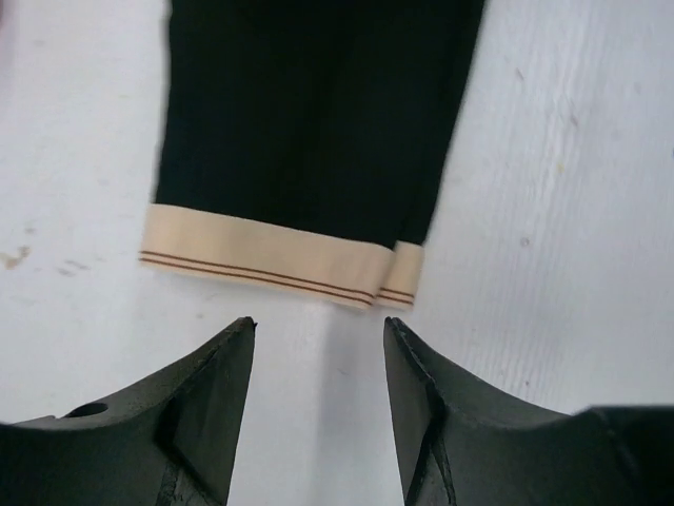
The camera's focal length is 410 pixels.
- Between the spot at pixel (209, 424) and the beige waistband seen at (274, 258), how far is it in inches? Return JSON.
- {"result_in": 5.3}
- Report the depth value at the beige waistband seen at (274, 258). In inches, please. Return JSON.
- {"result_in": 8.8}
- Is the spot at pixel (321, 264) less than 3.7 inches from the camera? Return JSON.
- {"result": false}
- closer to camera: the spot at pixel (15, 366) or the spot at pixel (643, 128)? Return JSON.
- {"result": "spot at pixel (643, 128)"}
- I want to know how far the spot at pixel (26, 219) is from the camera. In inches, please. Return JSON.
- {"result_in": 10.5}
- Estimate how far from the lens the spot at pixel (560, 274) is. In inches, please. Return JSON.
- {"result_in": 8.3}
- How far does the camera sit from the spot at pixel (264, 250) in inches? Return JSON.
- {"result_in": 8.7}
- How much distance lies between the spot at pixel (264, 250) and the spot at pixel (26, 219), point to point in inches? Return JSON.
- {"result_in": 6.9}
